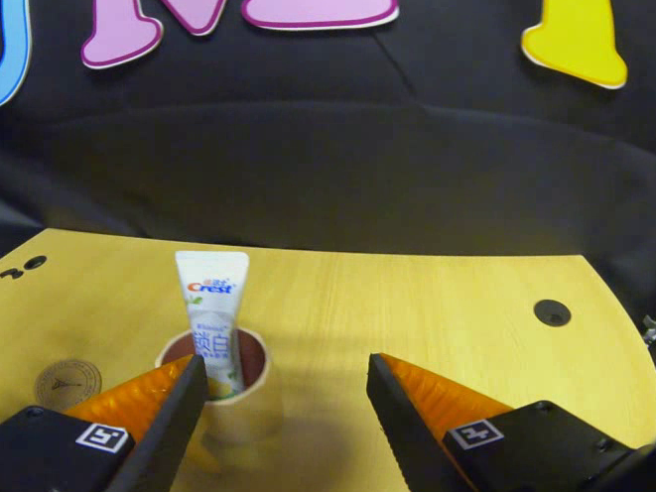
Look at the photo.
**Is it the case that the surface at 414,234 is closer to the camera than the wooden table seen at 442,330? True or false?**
false

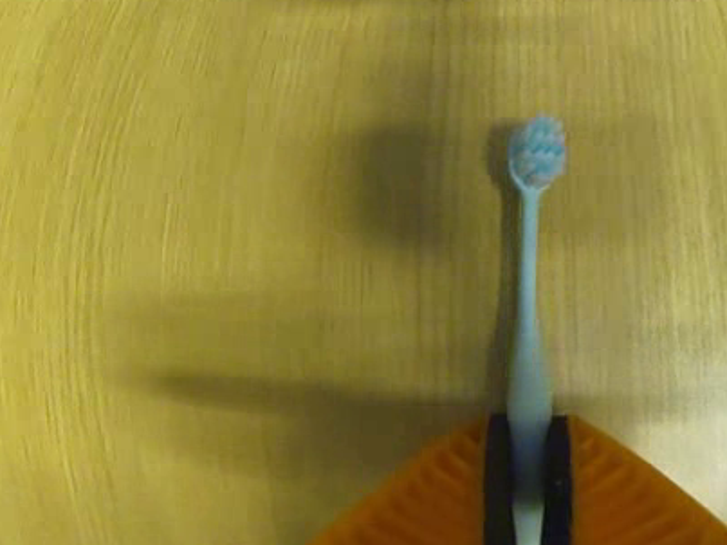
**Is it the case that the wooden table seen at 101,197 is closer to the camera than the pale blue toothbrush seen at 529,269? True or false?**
false

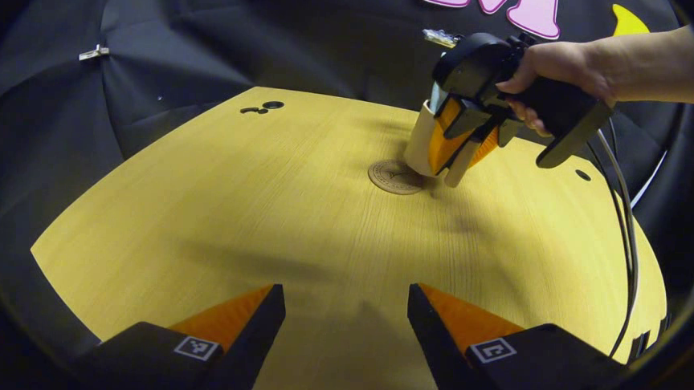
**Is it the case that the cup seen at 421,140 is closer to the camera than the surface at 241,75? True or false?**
true

